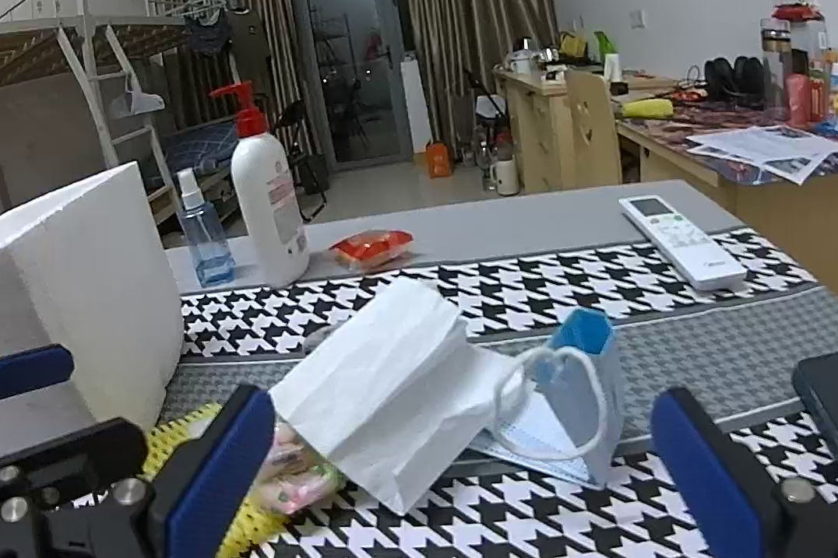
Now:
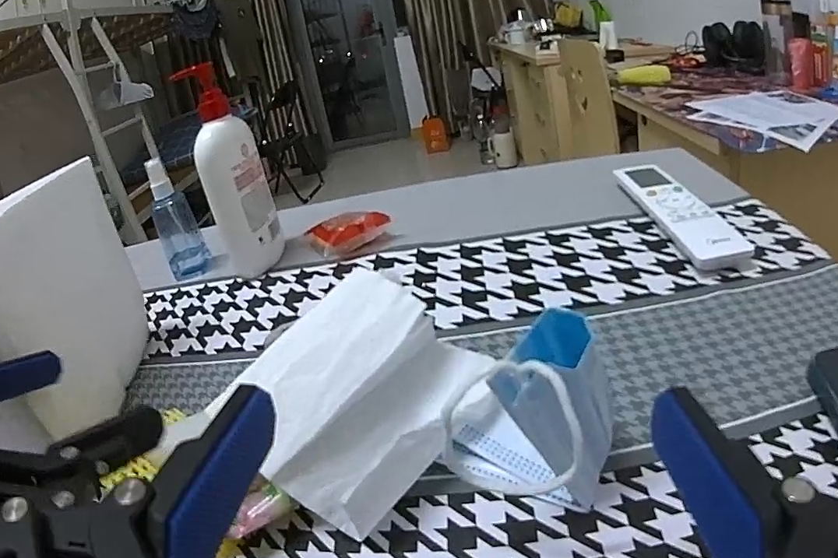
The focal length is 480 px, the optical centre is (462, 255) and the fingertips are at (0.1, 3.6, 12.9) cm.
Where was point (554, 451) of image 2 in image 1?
[577, 429]
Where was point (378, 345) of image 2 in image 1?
[422, 343]
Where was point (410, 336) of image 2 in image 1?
[448, 337]
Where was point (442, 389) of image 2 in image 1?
[473, 384]
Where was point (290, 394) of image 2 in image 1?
[343, 383]
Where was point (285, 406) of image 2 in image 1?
[338, 394]
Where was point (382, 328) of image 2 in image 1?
[425, 329]
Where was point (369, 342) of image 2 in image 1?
[414, 340]
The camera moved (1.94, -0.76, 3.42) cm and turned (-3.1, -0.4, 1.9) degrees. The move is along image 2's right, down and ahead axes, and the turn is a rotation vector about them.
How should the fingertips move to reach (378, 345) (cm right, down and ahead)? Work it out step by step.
Same point in image 1: (422, 343)
Lens distortion: small
Without the rotation = (422, 343) rotated by (3.1, 0.4, -1.9) degrees = (428, 318)
Parallax in x = 428 − 378 = 50 px
Pixels from centre = 428 − 462 = -34 px
Depth = (focal length × move right − pixels from centre × move ahead) ÷ parallax = (480 × 1.94 − (-34) × 3.42) ÷ 50 = (931.2 − (-116.28)) ÷ 50 = 1047.48 ÷ 50 = 20.9 cm
Right of the camera = (x − centre x) × depth ÷ focal length = (378 − 462) × 20.9 ÷ 480 = -3.7 cm
Down from the camera = (y − centre y) × depth ÷ focal length = (345 − 255) × 20.9 ÷ 480 = 3.9 cm
From the fingertips = (right, down, depth) − fingertips = (-3.7, 3.9, 20.9) − (0.1, 3.6, 12.9) = (-3.8, 0.3, 8.0) cm
Between the fingers? no
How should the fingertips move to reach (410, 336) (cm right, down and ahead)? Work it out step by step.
Same point in image 1: (448, 337)
Lens distortion: small
Without the rotation = (448, 337) rotated by (3.1, 0.4, -1.9) degrees = (454, 311)
Parallax in x = 454 − 410 = 44 px
Pixels from centre = 454 − 462 = -8 px
Depth = (focal length × move right − pixels from centre × move ahead) ÷ parallax = (480 × 1.94 − (-8) × 3.42) ÷ 44 = (931.2 − (-27.36)) ÷ 44 = 958.56 ÷ 44 = 21.8 cm
Right of the camera = (x − centre x) × depth ÷ focal length = (410 − 462) × 21.8 ÷ 480 = -2.4 cm
Down from the camera = (y − centre y) × depth ÷ focal length = (336 − 255) × 21.8 ÷ 480 = 3.7 cm
From the fingertips = (right, down, depth) − fingertips = (-2.4, 3.7, 21.8) − (0.1, 3.6, 12.9) = (-2.5, 0.1, 8.9) cm
Between the fingers? no
